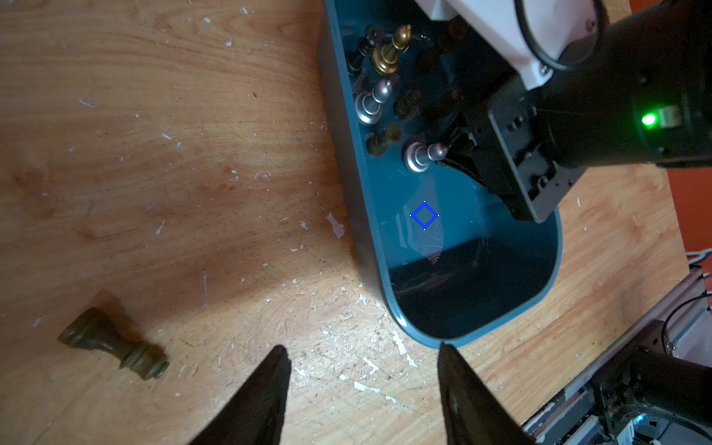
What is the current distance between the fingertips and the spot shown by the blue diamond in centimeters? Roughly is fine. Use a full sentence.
Distance from the claw tips to the spot shown by the blue diamond is estimated at 15 cm.
